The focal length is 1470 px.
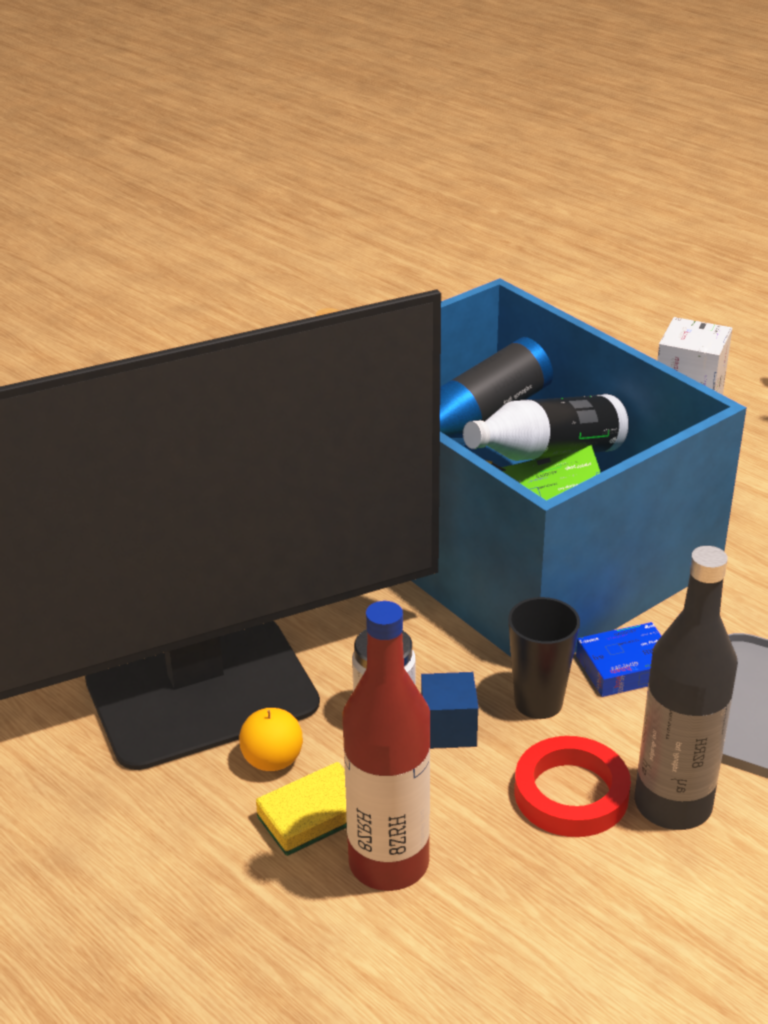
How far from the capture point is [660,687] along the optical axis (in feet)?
4.313

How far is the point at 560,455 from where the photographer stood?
1683 mm

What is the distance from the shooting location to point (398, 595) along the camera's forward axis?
5.545 feet

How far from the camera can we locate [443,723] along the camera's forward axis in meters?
1.470

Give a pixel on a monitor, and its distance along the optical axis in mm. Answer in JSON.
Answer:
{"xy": [213, 515], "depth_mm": 1436}

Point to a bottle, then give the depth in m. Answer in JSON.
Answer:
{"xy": [688, 704], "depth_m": 1.304}

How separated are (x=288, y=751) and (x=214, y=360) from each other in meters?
0.392

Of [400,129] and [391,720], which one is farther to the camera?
[400,129]

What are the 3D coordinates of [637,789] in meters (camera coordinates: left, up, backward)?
(-0.245, -0.268, -1.414)

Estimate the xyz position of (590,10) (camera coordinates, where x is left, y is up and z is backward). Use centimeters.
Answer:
(-48.1, 116.8, -341.6)

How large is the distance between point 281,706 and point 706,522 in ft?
1.717

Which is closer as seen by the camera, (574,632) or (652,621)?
(574,632)

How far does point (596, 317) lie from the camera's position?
2.219 metres

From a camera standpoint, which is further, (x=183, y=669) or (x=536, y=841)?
(x=183, y=669)

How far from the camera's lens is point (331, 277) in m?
2.338

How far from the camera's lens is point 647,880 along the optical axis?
1351 mm

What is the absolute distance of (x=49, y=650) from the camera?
1443 mm

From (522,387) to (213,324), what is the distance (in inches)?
25.93

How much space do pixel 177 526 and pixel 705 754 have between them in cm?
54.3
